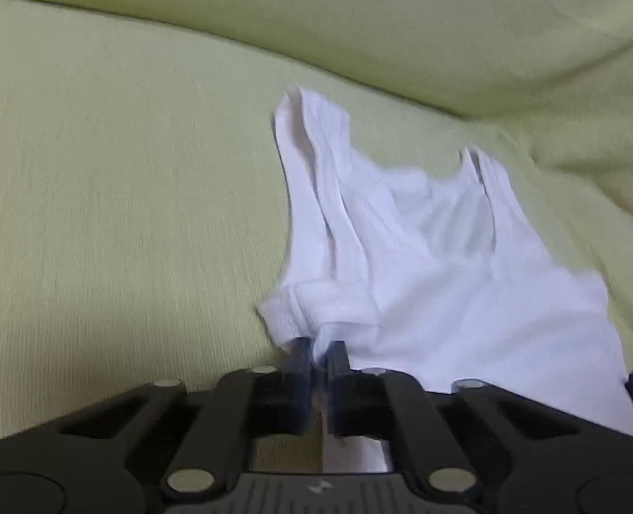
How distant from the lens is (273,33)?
37.7 cm

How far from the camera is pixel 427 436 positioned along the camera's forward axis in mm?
72

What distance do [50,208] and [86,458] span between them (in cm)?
17.8

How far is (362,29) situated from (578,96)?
329 millimetres

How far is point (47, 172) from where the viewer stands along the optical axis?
0.207 meters

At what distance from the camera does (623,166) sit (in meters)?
0.595

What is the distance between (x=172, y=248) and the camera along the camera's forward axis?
217 millimetres

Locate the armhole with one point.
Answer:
[298, 311]

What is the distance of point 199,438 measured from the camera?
2.78 inches

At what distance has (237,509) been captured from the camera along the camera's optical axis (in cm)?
5.2

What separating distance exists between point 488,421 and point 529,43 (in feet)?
1.476

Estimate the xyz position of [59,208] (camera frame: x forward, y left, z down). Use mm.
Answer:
(198, 130, -24)

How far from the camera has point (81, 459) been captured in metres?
0.058

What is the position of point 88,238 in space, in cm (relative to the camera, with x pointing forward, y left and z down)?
(19.7, 11.1, -0.9)

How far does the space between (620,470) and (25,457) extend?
0.310 feet
